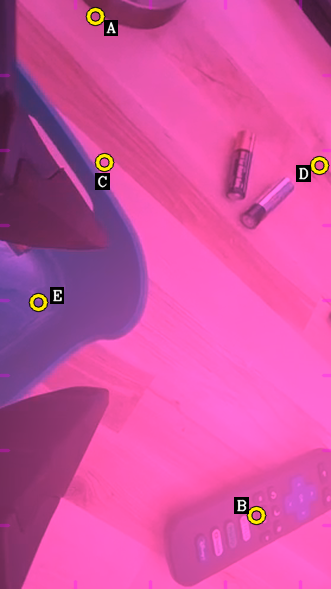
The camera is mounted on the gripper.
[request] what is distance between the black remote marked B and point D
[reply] 263 millimetres.
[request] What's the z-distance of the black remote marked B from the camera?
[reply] 246 millimetres.
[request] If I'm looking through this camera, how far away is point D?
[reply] 314 millimetres.
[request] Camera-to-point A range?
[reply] 234 millimetres.
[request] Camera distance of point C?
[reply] 233 millimetres.
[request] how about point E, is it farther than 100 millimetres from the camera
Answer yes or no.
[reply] Yes.
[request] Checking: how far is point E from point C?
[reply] 95 millimetres.
